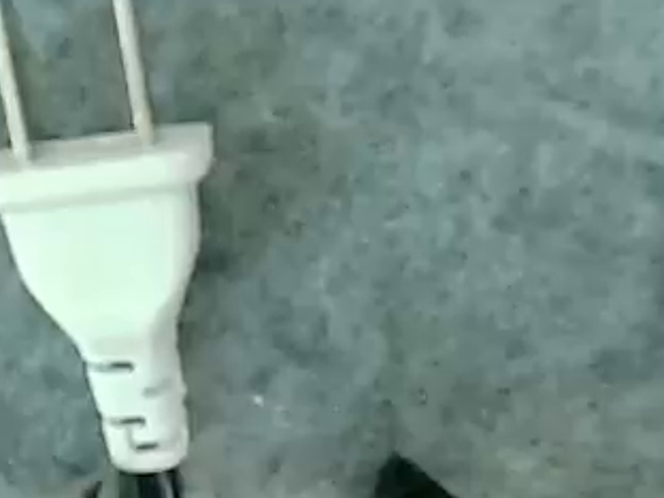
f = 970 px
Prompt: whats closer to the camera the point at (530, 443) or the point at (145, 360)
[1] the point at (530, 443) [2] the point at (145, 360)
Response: [2] the point at (145, 360)

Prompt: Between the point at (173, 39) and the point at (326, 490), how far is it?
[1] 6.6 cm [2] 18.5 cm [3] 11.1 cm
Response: [1] 6.6 cm

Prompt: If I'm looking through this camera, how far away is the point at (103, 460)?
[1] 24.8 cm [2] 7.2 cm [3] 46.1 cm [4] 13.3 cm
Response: [4] 13.3 cm

